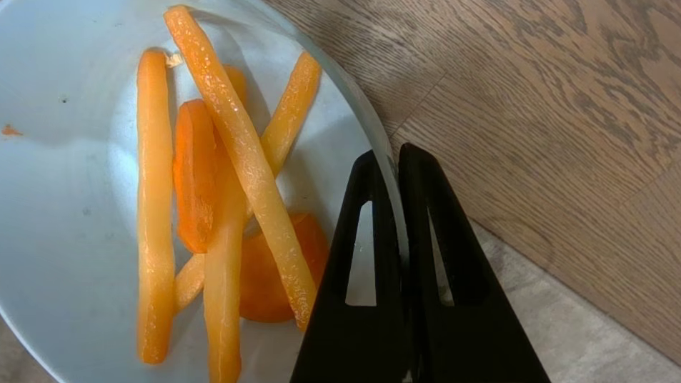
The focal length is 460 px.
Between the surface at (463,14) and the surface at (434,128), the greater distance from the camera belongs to the surface at (434,128).
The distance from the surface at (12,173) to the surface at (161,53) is 5.3 centimeters.
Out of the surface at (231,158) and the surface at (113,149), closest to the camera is the surface at (231,158).
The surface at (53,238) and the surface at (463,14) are 48.1 centimeters apart.
